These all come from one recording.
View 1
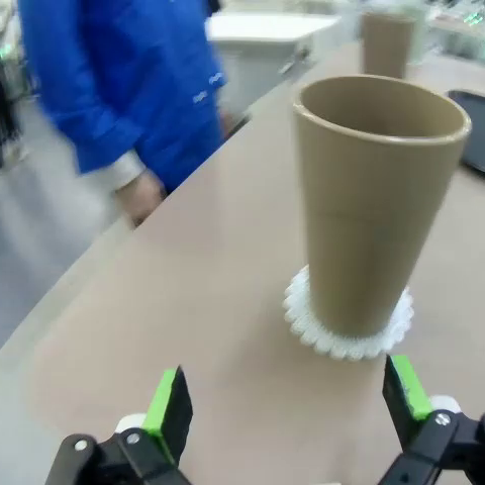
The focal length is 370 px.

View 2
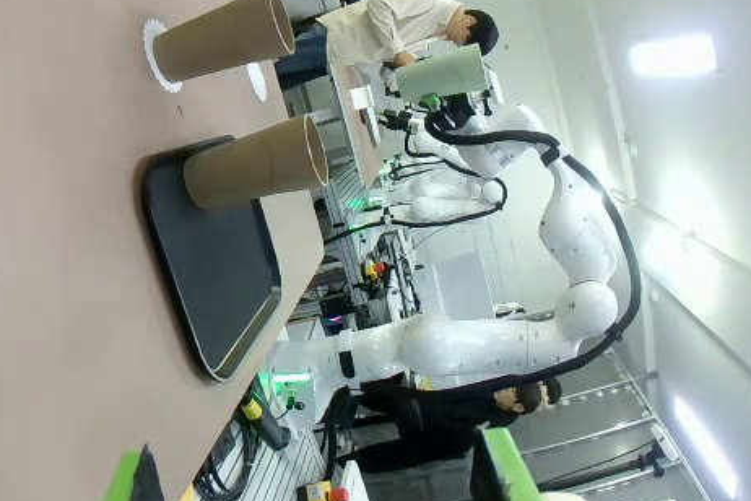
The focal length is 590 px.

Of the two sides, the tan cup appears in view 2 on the left.
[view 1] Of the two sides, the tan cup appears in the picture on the right.
